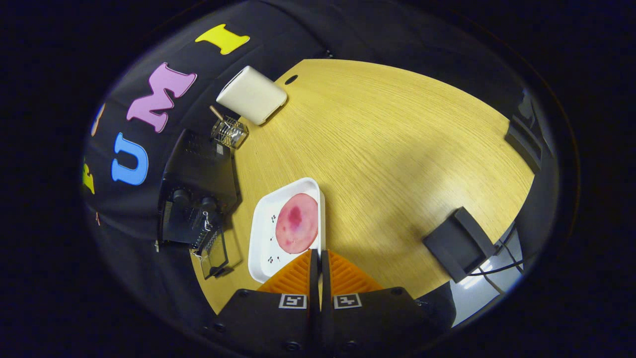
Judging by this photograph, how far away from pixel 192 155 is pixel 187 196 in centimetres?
11.8

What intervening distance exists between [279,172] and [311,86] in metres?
0.265

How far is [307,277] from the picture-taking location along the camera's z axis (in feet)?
0.318

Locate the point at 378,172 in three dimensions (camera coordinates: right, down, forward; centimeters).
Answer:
(7.0, -1.9, 19.4)

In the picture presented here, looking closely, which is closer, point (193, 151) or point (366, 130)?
point (366, 130)

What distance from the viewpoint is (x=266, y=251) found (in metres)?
0.227

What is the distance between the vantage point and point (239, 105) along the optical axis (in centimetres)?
30.9

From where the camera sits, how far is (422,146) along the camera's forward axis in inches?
6.64

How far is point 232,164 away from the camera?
432 mm

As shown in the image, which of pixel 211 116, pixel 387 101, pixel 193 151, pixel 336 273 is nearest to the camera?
pixel 336 273

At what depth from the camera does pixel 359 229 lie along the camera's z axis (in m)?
0.188

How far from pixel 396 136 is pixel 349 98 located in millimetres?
135

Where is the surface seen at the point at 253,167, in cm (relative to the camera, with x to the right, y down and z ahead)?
(-16.0, -4.9, 35.5)

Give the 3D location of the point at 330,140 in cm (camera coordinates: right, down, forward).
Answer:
(1.3, -8.3, 25.1)

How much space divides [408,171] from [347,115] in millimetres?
148

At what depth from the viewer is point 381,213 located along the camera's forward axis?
18.0 cm

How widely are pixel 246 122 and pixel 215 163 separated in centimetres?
23.3

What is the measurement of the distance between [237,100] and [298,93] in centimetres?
15.7

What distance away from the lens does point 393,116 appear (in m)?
0.199

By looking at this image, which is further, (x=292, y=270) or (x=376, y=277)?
(x=376, y=277)

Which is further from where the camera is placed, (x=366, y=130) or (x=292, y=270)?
(x=366, y=130)

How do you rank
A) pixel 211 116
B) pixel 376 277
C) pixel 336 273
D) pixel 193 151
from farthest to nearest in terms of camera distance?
1. pixel 211 116
2. pixel 193 151
3. pixel 376 277
4. pixel 336 273

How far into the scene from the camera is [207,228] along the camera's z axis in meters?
0.323
